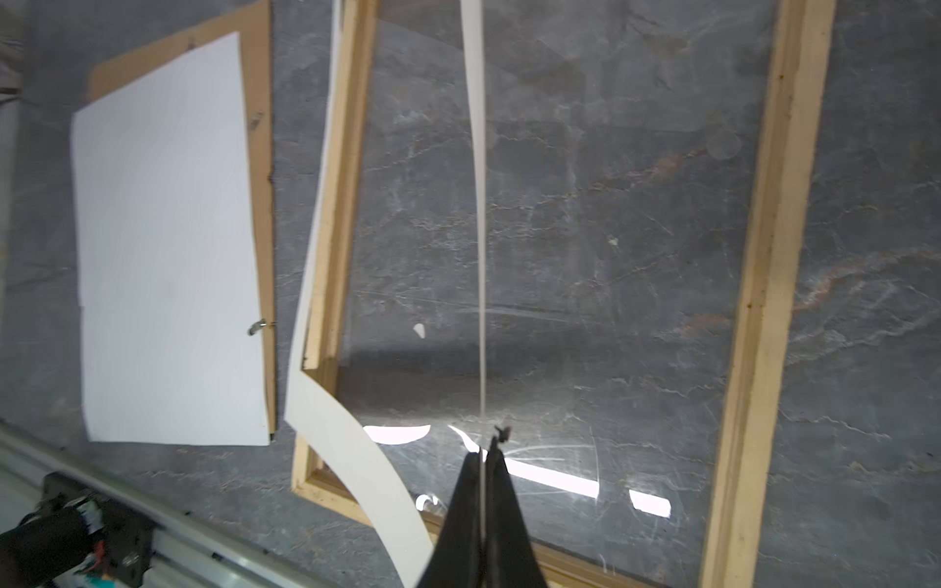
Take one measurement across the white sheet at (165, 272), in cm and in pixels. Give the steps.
True span ≈ 39.4 cm
Opposite edges: (153, 71), (177, 443)
Apparent span = √((177 - 153)² + (443 - 71)²) = 373 px
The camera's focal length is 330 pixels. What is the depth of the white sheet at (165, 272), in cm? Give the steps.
Distance = focal length × true span / apparent span = 330 × 39.4 / 373 = 34.9 cm
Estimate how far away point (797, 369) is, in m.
0.20
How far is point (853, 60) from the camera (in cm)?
19.4
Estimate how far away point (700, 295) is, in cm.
21.6
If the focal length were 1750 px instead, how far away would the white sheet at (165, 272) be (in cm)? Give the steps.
Distance = focal length × true span / apparent span = 1750 × 39.4 / 373 = 184.9 cm
